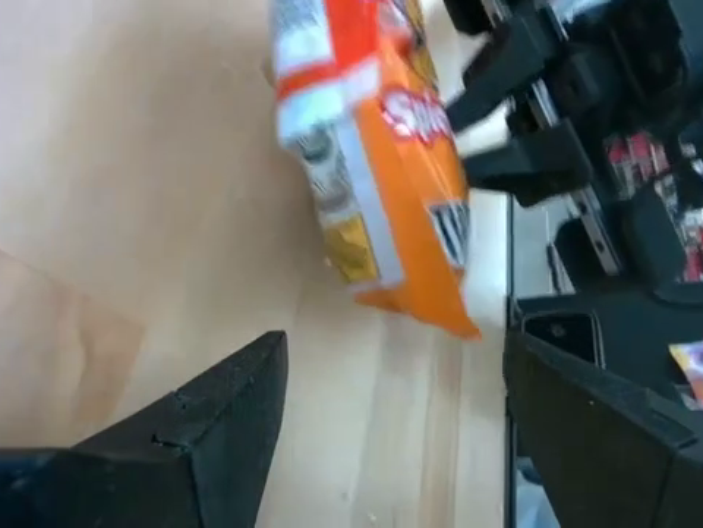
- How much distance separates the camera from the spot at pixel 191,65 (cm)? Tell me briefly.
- About 12.1cm.
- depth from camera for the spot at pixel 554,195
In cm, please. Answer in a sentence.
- It's roughly 21.7cm from the lens.
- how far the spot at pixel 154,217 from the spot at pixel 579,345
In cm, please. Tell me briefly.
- roughly 25.9cm
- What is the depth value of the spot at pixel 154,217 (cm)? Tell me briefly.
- 10.6cm from the camera.
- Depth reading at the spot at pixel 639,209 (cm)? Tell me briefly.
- Looks like 20.7cm.
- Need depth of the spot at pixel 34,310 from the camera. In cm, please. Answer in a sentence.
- That's 8.4cm.
